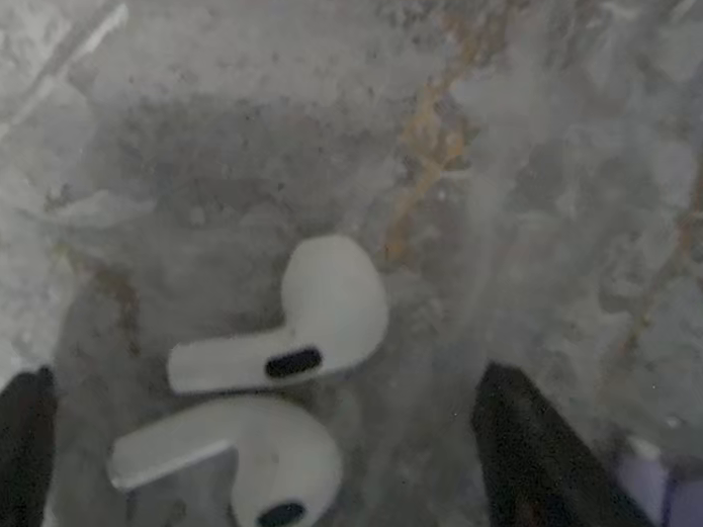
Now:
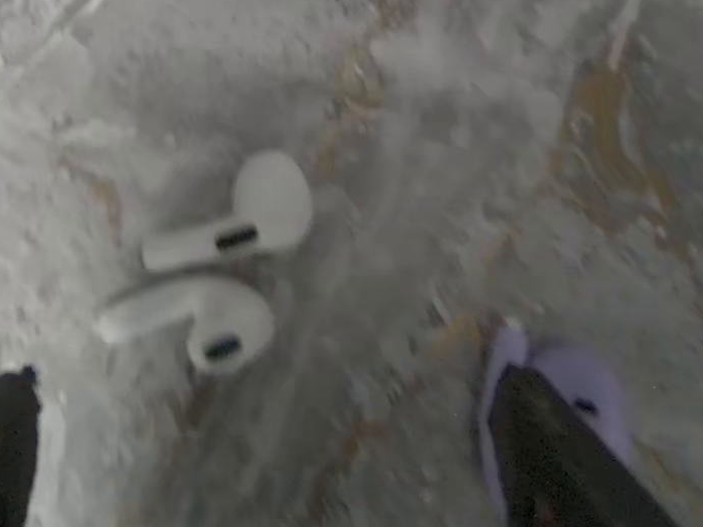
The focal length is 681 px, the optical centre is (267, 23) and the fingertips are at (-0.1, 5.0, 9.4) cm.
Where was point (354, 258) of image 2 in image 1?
[437, 363]
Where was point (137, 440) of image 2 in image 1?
out of view
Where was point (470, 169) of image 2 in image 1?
[581, 244]
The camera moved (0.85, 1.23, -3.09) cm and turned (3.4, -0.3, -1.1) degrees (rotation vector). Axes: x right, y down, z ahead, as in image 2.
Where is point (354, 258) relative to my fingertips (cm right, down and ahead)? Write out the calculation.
Same point in image 1: (437, 363)
Lens distortion: small
Corrected for the turn = (437, 363) rotated by (-3.4, 0.3, 1.1) degrees = (439, 419)
Disparity in y = 419 − 258 = 161 px
Pixels from centre = 419 − 23 = 396 px
Depth = (focal length × move down − pixels from centre × move ahead) ÷ disparity = (681 × 1.23 − 396 × (-3.09)) ÷ 161 = (837.63 − (-1223.64)) ÷ 161 = 2061.27 ÷ 161 = 12.8 cm
Right of the camera ≈ 1.6 cm
Down from the camera ≈ 4.1 cm
From the fingertips = (right, down, depth) − fingertips = (1.6, 4.1, 12.8) − (-0.1, 5.0, 9.4) = (1.7, -0.9, 3.4) cm
Would the fingertips close on that exact spot? no
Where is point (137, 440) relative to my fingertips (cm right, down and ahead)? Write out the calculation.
Same point in image 1: out of view, so can't triangulate
Depth by eye ≈ 12.3 cm
Right of the camera ≈ -2.4 cm
Down from the camera ≈ 7.1 cm
From the fingertips = (right, down, depth) − fingertips = (-2.4, 7.1, 12.3) − (-0.1, 5.0, 9.4) = (-2.3, 2.1, 2.9) cm
Would the fingertips close on that exact spot? no
